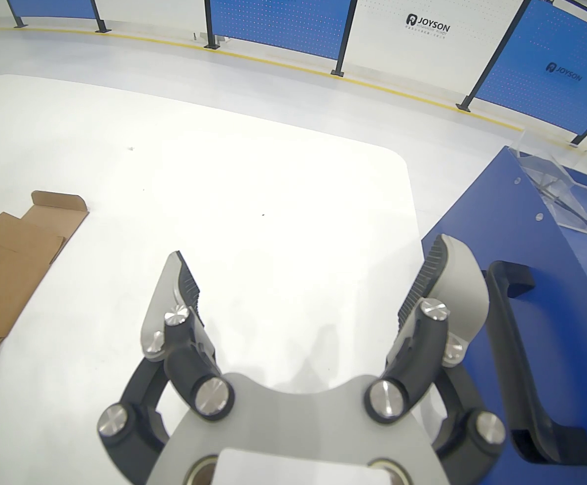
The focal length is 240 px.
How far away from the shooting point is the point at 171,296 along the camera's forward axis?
0.09 metres

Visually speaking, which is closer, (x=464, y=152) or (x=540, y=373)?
(x=540, y=373)

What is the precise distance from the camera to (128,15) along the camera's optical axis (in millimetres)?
2647

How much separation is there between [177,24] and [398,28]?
8.227ft

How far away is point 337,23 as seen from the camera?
2294 mm

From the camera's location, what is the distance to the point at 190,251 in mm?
284

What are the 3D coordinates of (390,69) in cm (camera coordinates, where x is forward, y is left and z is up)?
(248.6, -108.0, 187.8)

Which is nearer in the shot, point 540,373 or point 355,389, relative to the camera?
point 355,389

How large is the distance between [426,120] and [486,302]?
2823mm

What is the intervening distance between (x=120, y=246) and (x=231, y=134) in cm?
27.9

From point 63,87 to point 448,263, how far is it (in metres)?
0.76

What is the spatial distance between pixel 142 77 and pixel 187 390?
298.9 centimetres

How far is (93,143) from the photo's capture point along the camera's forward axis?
37.6cm

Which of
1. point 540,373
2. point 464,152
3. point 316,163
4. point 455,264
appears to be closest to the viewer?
point 455,264

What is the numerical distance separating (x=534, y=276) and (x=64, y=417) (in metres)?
0.40

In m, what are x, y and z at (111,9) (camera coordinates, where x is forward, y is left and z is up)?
(2.622, 2.281, 2.914)

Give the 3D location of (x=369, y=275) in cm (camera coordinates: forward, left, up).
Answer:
(29.6, -9.8, -4.2)

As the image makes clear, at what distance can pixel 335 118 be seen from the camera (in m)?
2.07

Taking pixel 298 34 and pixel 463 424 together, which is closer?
pixel 463 424

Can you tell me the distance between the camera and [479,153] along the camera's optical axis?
2031 millimetres

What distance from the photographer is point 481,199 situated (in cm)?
25.5

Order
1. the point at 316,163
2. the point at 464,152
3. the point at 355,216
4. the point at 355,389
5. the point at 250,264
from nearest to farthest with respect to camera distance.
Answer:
the point at 355,389 → the point at 250,264 → the point at 355,216 → the point at 316,163 → the point at 464,152

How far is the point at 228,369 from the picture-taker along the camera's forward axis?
21.6 centimetres
